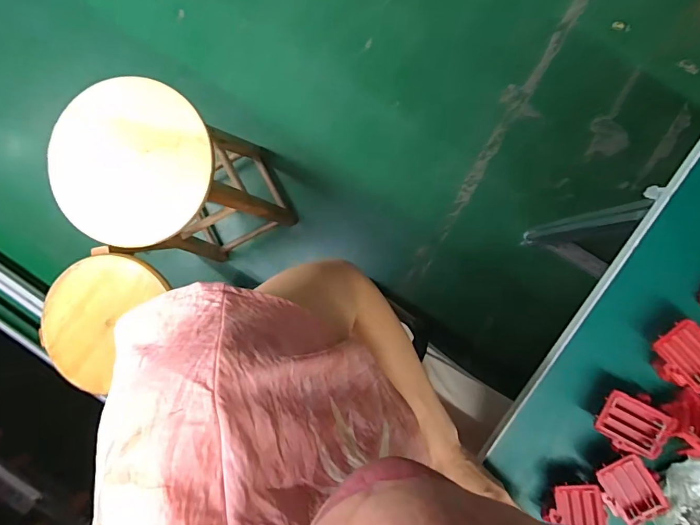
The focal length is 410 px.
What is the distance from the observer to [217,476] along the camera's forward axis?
17.4 centimetres

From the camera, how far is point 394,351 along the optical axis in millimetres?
445

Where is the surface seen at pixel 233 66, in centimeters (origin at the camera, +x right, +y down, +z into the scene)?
(-35.3, -59.6, 127.3)

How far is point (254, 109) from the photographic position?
50.21 inches

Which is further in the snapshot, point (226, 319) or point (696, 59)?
point (696, 59)

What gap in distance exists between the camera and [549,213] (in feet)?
3.720

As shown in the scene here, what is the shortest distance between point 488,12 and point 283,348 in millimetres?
1285

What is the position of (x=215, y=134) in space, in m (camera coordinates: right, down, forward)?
(-0.308, -0.294, 0.960)

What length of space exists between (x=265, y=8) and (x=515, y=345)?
122.0 centimetres

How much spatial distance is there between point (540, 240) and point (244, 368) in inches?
41.65

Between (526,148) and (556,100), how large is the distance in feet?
0.535

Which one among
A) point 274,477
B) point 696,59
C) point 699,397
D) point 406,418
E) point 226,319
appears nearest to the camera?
point 274,477

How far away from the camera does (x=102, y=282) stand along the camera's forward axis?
852 mm

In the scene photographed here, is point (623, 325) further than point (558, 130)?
No

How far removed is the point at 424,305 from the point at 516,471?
0.736m

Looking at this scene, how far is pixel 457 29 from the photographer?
1.183 metres

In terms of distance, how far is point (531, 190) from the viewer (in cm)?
119.7

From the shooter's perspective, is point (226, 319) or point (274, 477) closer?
point (274, 477)

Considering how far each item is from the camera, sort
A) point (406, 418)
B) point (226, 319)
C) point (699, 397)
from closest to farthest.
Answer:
1. point (226, 319)
2. point (406, 418)
3. point (699, 397)

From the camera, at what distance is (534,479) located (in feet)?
1.537

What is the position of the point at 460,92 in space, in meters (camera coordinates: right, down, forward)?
(0.311, -0.478, 1.155)

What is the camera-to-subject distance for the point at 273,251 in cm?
122.3

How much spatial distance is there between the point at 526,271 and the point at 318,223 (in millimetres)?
612
